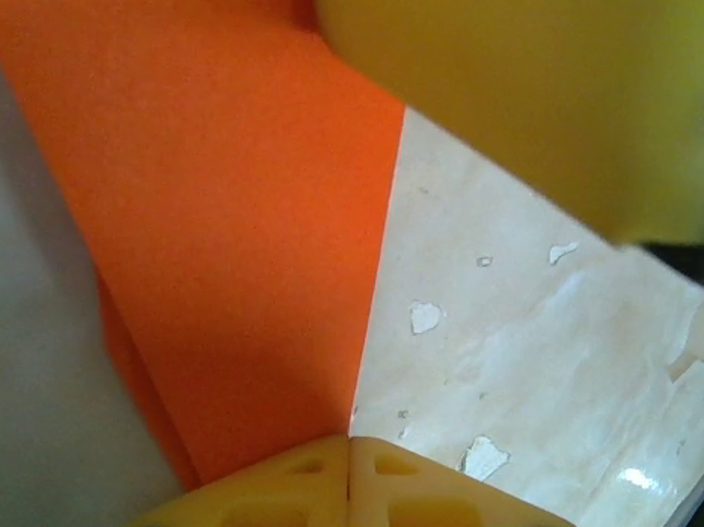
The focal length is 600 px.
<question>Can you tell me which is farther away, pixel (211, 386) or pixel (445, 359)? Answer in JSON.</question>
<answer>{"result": "pixel (445, 359)"}</answer>
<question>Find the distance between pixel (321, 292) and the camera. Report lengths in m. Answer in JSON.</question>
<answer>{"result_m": 0.078}</answer>
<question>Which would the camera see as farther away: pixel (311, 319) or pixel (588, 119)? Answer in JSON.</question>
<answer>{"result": "pixel (311, 319)"}</answer>
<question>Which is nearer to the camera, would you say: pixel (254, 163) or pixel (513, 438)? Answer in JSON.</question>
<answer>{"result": "pixel (254, 163)"}</answer>
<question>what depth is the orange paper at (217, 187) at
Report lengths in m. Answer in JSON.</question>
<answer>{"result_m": 0.064}</answer>
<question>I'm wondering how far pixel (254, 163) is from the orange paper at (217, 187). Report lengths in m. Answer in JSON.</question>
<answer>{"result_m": 0.005}</answer>
